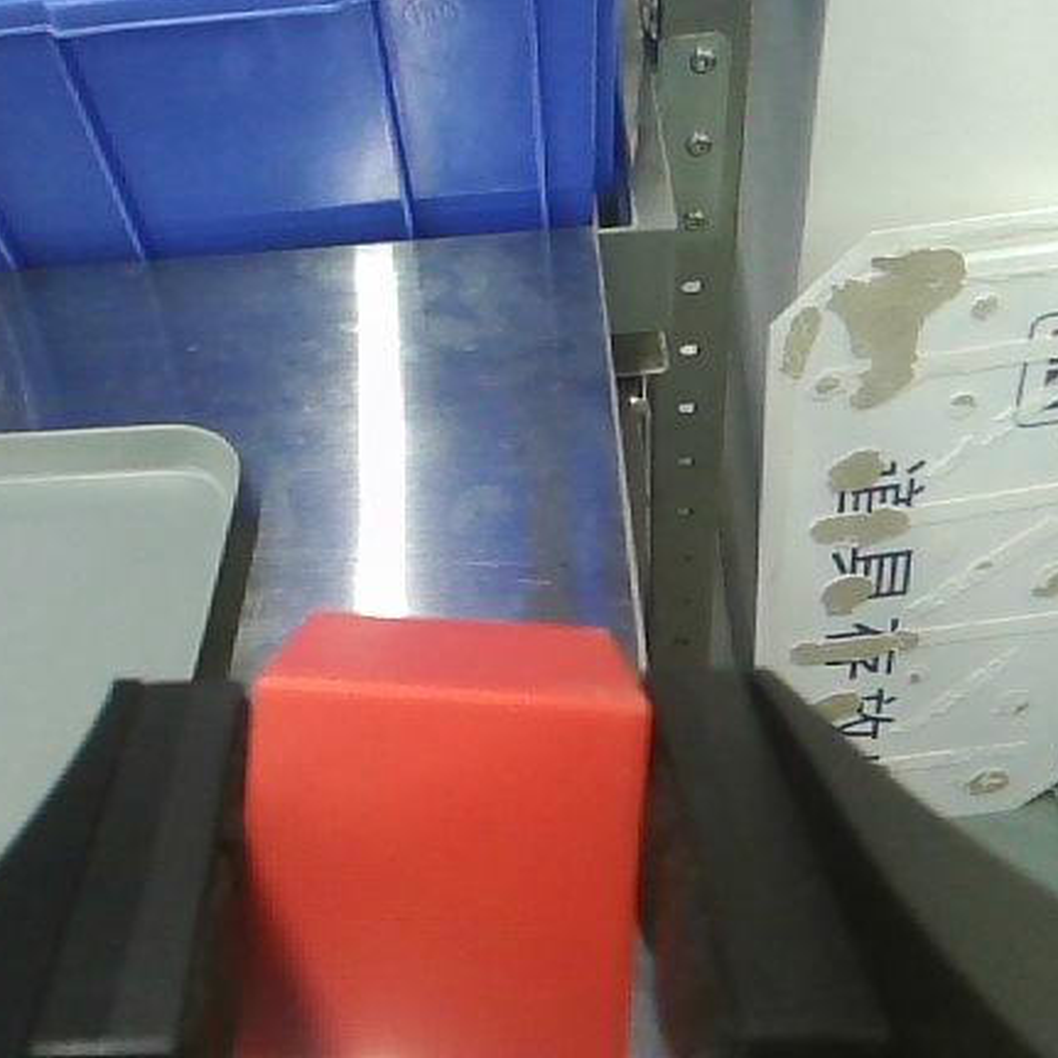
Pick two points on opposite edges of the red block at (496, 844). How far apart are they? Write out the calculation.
Physical span: about 3.3 cm
Edge pixels: (245, 832), (639, 852)
Apparent span = sqrt((639 - 245)^2 + (852 - 832)^2) = 395 px
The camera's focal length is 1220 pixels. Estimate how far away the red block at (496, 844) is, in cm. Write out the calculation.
Distance = focal length * physical span / apparent span = 1220 * 3.3 / 395 = 10.2 cm
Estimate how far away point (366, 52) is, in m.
0.506
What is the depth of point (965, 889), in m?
0.079
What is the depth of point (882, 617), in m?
1.030
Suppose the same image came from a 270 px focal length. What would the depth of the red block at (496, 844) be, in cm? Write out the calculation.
Distance = focal length * physical span / apparent span = 270 * 3.3 / 395 = 2.3 cm
